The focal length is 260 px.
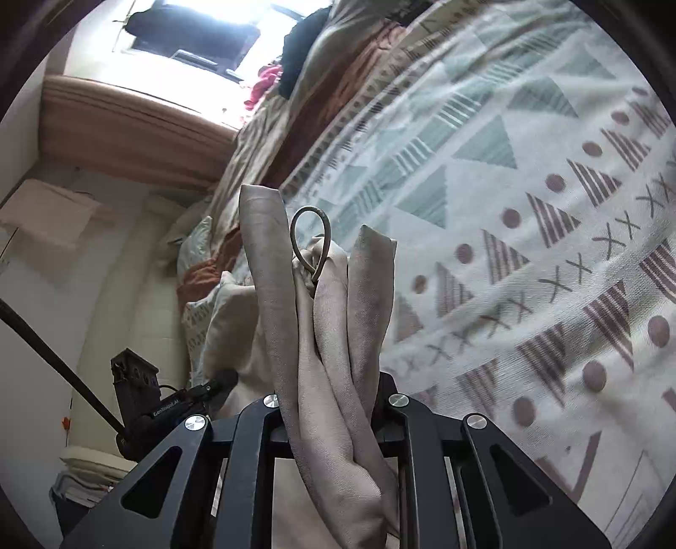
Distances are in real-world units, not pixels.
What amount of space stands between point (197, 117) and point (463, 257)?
5.214ft

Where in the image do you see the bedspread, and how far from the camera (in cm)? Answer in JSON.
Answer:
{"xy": [507, 210], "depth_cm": 17.7}

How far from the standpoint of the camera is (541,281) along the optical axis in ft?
0.45

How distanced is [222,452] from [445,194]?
26.9 centimetres

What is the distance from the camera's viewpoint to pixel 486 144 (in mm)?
214

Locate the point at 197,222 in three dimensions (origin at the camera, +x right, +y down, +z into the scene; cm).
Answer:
(-80.5, -37.4, 139.5)

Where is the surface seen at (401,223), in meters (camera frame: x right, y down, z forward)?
(0.072, -0.072, 0.294)

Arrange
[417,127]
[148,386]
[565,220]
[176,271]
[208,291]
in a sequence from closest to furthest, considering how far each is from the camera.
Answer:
1. [565,220]
2. [148,386]
3. [417,127]
4. [208,291]
5. [176,271]

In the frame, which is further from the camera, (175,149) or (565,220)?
(175,149)

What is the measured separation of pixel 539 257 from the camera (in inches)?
5.62

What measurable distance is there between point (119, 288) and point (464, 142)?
5.329ft

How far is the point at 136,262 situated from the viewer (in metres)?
1.29

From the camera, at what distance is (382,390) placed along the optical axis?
0.09m

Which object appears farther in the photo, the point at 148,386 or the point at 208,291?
the point at 208,291

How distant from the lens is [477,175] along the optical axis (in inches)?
8.47

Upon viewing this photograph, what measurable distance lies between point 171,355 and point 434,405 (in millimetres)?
1303

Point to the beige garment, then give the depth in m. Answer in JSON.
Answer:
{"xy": [330, 320], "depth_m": 0.089}

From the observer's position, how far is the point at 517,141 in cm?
18.1

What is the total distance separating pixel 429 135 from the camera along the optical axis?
0.998 ft
